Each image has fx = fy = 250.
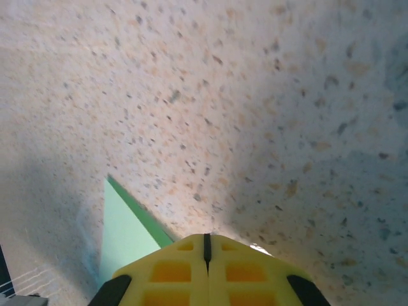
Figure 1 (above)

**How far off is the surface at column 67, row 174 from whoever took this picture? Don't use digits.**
Twenty-one centimetres.

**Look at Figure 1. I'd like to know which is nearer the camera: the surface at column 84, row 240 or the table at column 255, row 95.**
The table at column 255, row 95.

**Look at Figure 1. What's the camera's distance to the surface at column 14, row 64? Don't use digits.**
Twenty-three centimetres.

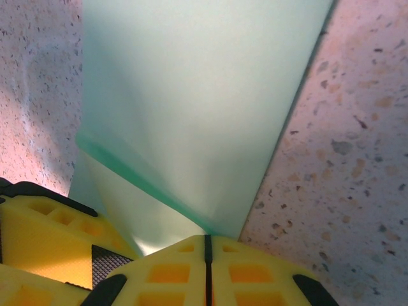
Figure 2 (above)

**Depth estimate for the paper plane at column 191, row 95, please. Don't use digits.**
Eight centimetres.

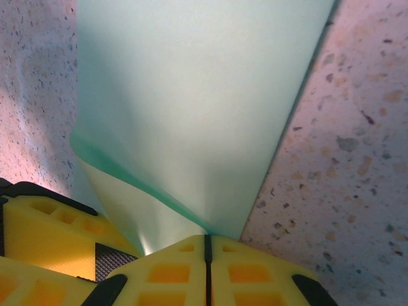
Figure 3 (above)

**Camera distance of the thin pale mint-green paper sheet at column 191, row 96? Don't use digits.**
Eight centimetres.

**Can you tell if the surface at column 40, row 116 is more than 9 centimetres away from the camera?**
Yes.

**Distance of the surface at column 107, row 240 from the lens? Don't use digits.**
Eleven centimetres.

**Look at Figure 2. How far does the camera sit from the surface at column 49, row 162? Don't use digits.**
Sixteen centimetres.

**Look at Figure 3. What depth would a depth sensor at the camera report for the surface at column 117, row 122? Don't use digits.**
Eleven centimetres.

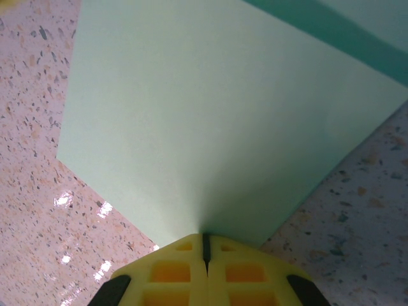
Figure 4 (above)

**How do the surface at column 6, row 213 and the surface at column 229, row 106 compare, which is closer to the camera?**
The surface at column 229, row 106.

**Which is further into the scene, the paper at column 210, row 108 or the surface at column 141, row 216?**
The surface at column 141, row 216.

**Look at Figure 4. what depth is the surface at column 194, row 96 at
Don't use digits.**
Eight centimetres.

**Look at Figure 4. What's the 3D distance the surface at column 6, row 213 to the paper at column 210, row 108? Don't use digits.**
Seventeen centimetres.

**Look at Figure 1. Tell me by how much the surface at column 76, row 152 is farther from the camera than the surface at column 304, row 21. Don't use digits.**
Twelve centimetres.

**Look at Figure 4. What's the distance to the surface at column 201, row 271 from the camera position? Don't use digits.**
Six centimetres.

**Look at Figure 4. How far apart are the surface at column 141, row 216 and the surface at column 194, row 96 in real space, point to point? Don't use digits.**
Six centimetres.

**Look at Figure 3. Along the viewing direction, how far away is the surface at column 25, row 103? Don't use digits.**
Fifteen centimetres.

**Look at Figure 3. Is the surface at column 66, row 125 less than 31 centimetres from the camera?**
Yes.

